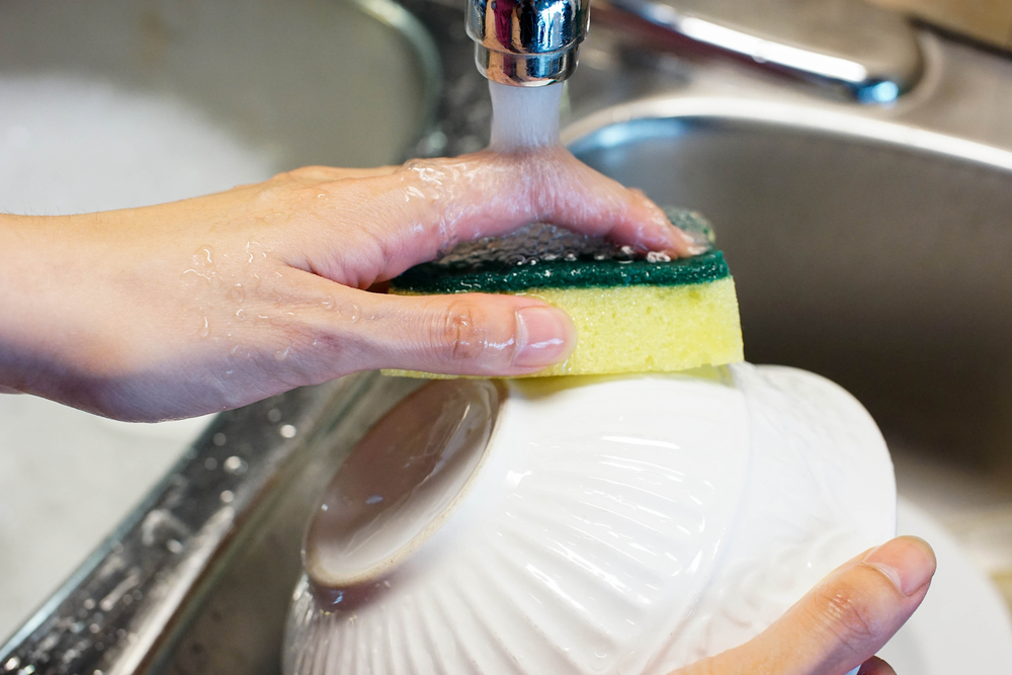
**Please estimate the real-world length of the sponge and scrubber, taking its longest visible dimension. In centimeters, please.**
10.7 centimeters

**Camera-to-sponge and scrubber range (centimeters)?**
31.4 centimeters

